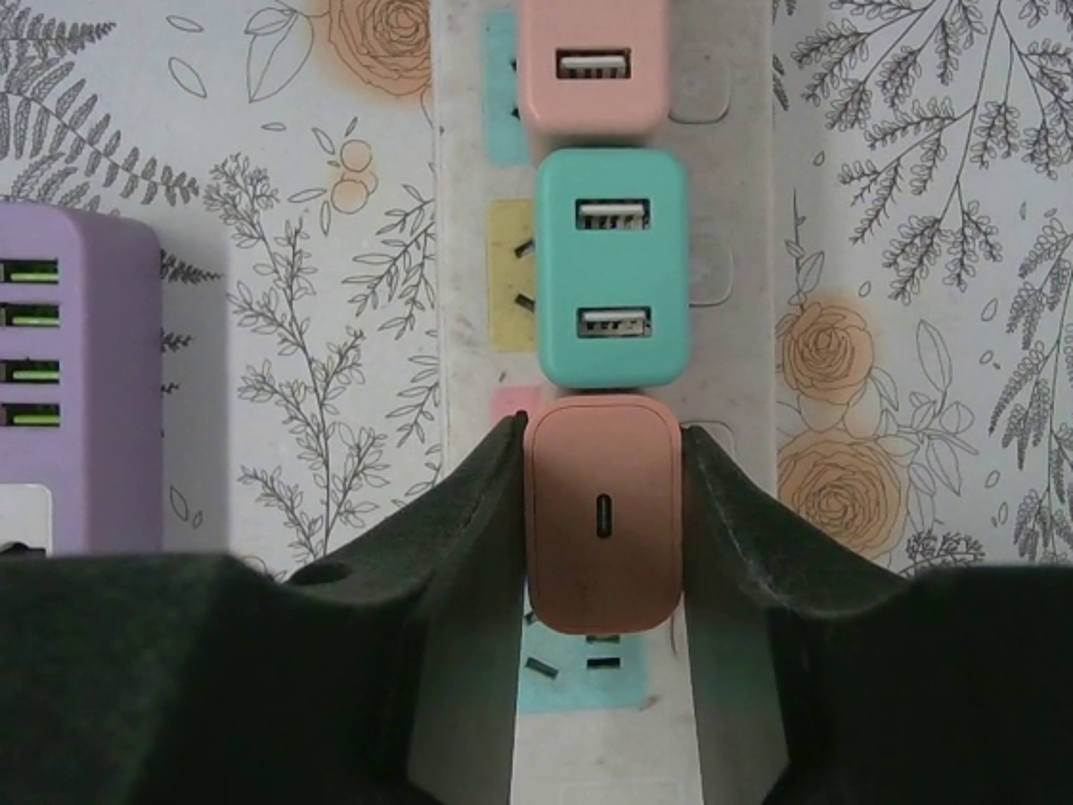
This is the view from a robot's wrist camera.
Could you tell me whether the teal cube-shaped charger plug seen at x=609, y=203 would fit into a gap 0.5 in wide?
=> No.
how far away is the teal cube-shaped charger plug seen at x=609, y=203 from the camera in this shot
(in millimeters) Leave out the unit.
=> 124
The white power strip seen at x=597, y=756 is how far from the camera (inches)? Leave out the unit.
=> 6.9
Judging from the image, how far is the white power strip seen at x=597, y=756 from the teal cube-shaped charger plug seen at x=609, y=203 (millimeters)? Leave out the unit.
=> 130
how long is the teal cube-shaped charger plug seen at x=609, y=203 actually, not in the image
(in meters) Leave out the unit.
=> 0.039
